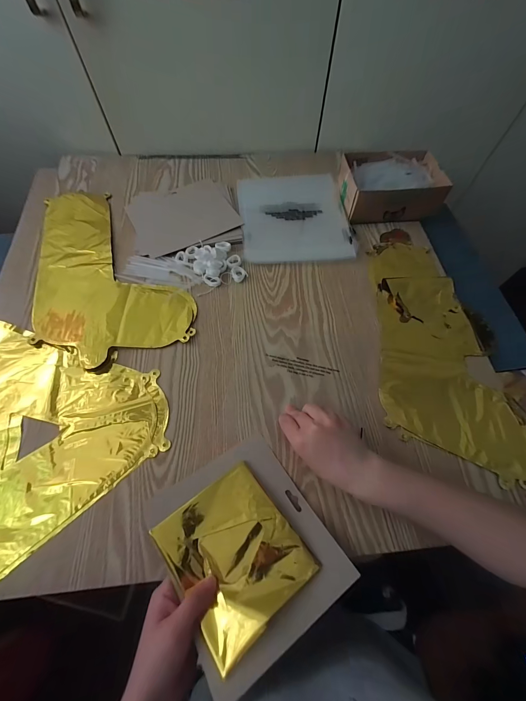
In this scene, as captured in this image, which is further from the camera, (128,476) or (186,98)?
(186,98)

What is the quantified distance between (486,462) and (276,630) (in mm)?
330

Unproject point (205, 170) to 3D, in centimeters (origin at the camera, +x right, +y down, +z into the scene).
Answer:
(-13.2, -41.5, 66.7)

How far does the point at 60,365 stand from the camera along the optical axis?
1.437ft

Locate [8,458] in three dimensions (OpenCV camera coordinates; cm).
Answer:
(-33.3, 14.2, 37.8)

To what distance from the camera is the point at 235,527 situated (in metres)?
0.328

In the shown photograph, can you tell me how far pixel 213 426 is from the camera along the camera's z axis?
0.401 meters

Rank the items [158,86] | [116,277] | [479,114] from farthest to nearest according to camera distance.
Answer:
[479,114]
[158,86]
[116,277]

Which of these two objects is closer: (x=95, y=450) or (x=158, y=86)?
(x=95, y=450)

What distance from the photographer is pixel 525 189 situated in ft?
3.374

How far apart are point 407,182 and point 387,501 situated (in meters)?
0.570

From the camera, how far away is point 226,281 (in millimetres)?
516

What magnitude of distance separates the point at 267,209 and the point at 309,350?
0.323m

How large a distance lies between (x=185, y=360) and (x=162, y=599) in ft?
0.930

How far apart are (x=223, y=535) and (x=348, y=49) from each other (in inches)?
45.65

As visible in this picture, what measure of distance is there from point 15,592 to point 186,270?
482mm

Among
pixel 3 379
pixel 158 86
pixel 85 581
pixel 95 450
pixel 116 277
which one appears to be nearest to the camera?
pixel 85 581

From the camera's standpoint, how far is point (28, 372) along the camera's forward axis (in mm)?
433

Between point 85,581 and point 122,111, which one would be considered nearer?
point 85,581

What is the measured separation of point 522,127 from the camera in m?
0.979

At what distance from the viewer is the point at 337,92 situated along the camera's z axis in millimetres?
854

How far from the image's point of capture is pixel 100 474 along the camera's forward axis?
0.367 metres

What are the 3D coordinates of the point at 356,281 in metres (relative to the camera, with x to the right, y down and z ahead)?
(0.171, -0.126, 0.526)
